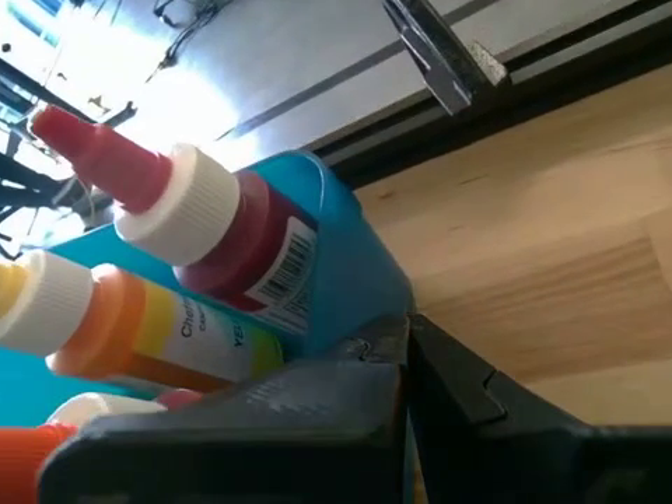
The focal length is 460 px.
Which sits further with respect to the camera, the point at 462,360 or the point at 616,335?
the point at 616,335

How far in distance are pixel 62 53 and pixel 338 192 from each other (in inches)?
176.17

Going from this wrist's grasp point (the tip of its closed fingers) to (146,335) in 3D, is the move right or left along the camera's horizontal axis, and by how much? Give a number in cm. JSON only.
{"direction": "left", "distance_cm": 7.0}

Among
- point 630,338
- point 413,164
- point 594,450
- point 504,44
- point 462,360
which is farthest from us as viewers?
point 413,164

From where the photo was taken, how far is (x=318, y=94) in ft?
5.85

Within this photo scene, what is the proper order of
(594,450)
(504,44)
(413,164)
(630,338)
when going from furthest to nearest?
1. (413,164)
2. (504,44)
3. (630,338)
4. (594,450)

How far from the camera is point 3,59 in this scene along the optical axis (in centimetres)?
264.7

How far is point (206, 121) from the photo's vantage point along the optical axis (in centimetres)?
225.2

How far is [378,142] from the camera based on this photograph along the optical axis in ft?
0.62

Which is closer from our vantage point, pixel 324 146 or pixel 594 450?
pixel 594 450

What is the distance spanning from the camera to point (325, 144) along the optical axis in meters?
0.21

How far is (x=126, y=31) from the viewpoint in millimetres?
3556

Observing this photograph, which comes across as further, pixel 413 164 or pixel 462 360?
pixel 413 164

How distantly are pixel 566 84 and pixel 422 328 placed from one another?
0.12 meters

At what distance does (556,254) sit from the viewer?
0.14 meters

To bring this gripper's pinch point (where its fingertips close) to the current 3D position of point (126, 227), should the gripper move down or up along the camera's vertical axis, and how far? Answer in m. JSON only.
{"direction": "up", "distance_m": 0.024}

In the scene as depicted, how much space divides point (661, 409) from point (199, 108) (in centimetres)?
249.5

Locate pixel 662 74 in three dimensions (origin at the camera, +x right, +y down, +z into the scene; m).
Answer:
(0.112, -0.061, 0.146)

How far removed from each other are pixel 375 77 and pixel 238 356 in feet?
5.29

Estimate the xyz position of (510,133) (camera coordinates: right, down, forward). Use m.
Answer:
(0.068, -0.046, 0.173)

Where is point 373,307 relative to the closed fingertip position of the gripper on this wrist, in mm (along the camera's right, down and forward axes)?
(-7, -3, 22)

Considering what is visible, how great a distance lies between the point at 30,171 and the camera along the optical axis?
2.62 m

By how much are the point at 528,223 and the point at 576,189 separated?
0.063 feet

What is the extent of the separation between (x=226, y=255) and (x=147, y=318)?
3.6 centimetres

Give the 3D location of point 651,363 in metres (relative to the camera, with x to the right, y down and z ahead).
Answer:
(0.086, 0.030, 0.116)

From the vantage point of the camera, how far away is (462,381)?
0.07 meters

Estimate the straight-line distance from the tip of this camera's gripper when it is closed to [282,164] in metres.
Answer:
0.06
